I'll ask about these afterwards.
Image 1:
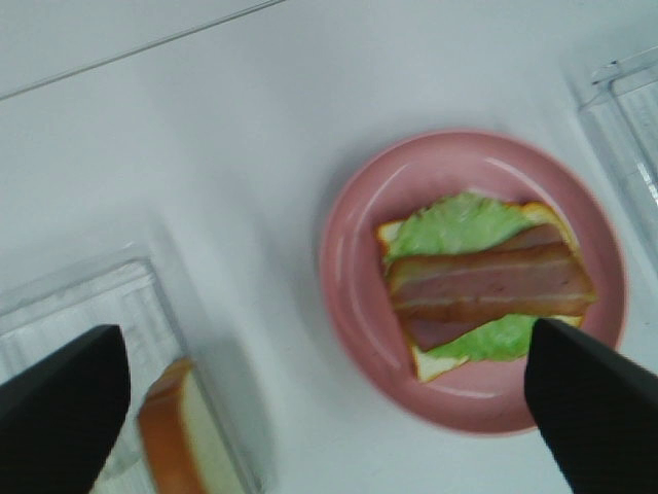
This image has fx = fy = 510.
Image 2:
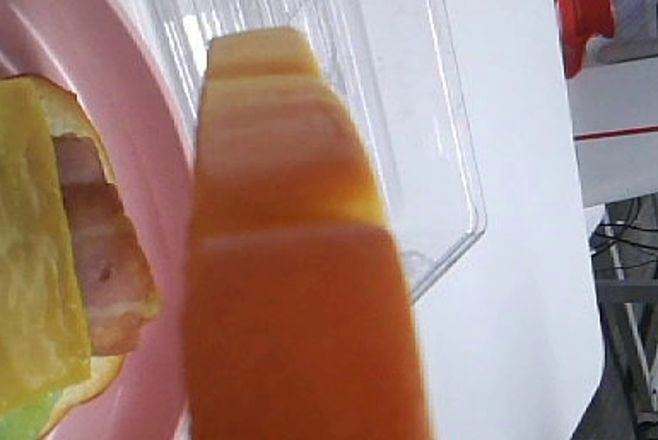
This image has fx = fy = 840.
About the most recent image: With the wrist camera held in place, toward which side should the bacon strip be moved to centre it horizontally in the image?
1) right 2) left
1
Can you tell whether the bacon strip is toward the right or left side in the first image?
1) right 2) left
1
